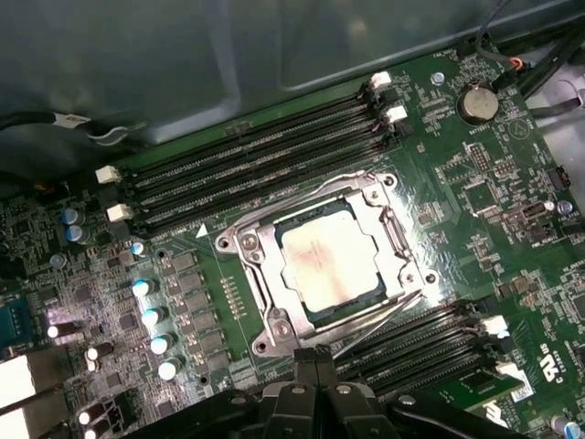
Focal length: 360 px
Camera-to-pixel 557,122 range? Round it.
=> 22 centimetres
I need to know which of pixel 31,405 and pixel 442,130 is farther from the camera.
=> pixel 442,130
What's the depth to pixel 366,369? Round it.
=> 18 centimetres
Say the depth of pixel 291,269. Round it.
=> 18 centimetres
